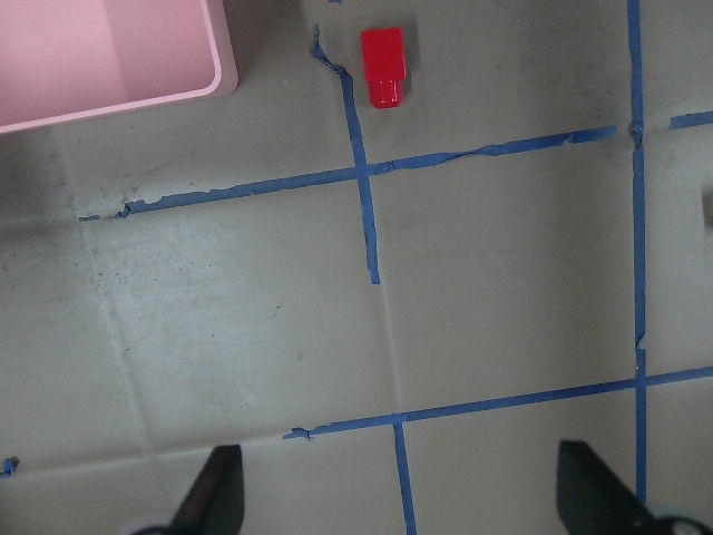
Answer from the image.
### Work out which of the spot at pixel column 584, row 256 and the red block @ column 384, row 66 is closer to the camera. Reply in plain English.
Comparing the spot at pixel column 584, row 256 with the red block @ column 384, row 66, the nearer to the camera is the red block @ column 384, row 66.

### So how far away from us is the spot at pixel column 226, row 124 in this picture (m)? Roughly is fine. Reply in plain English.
The spot at pixel column 226, row 124 has a depth from the camera of 0.44m.

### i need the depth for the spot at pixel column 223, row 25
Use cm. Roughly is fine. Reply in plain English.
Along the camera's viewing axis, the spot at pixel column 223, row 25 is 39cm out.

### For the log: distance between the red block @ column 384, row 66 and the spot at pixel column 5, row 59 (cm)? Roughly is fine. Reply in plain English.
The 3D distance between the red block @ column 384, row 66 and the spot at pixel column 5, row 59 comes to 31cm.

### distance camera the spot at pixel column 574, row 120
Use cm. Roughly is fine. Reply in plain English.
Looking through the camera, the spot at pixel column 574, row 120 is about 44cm away.

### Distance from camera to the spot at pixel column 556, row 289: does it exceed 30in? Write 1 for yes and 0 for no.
0

